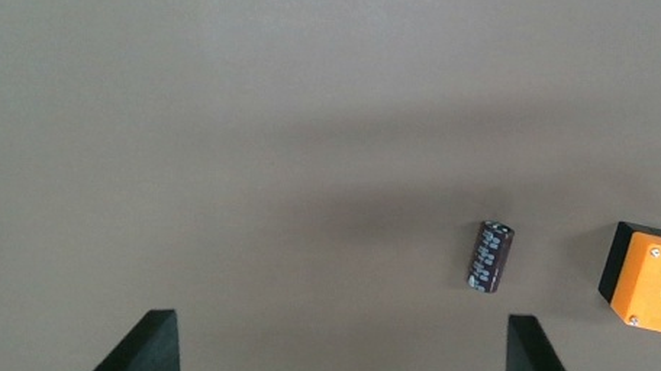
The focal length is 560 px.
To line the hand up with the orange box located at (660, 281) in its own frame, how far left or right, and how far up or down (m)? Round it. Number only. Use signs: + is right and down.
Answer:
(0.26, 0.12)
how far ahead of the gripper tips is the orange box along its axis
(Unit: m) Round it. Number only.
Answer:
0.31
